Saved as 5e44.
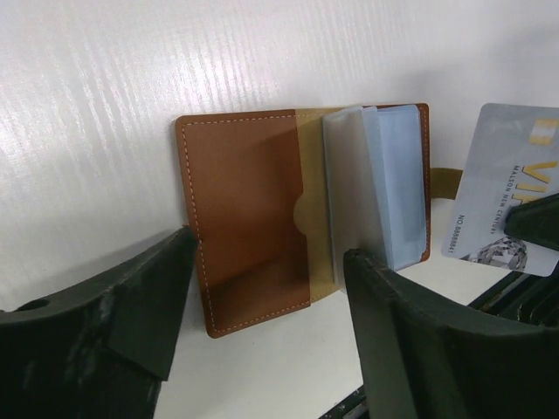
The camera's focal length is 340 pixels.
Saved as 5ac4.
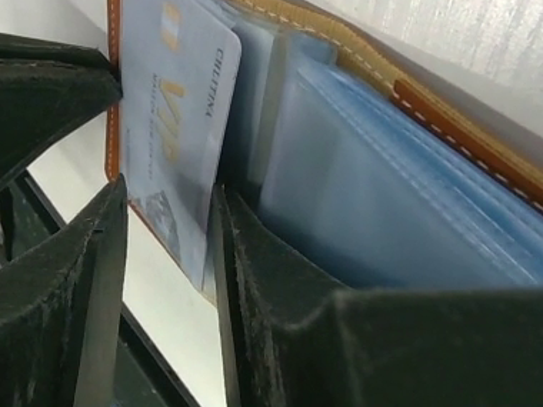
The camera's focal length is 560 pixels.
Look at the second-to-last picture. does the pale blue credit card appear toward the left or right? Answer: Right.
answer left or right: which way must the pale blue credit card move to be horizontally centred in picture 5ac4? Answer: Right.
